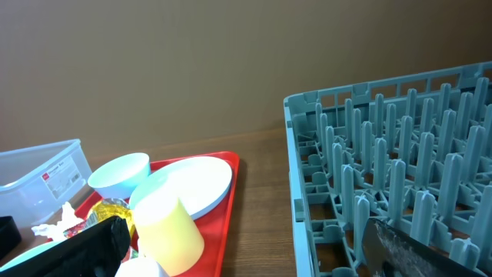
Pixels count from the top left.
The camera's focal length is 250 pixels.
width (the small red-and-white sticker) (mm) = 70
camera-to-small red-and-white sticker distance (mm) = 496
